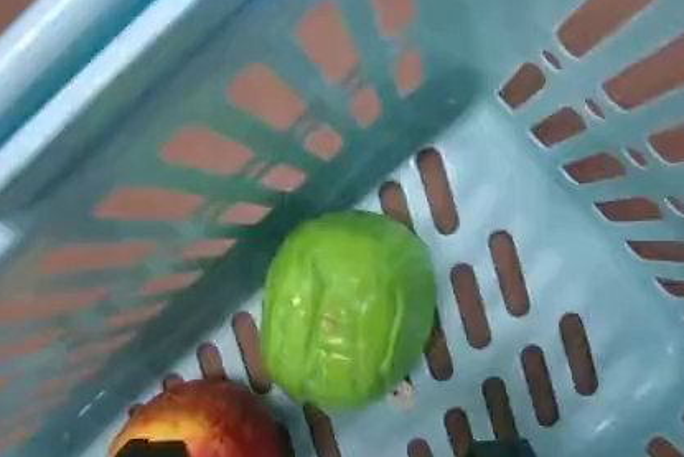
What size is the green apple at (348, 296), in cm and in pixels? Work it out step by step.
True span ~ 6.9 cm
Edges: (348, 212), (348, 409)
Span in the image = 409 - 212 = 197 px
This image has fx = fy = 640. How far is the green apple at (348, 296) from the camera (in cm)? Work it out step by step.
Depth = focal length * true span / span in the image = 640 * 6.9 / 197 = 22.4 cm
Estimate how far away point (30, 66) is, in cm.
10.0
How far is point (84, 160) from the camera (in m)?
0.12
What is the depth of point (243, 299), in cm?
28.4
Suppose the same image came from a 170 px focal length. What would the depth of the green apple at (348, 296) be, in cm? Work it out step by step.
Depth = focal length * true span / span in the image = 170 * 6.9 / 197 = 6.0 cm
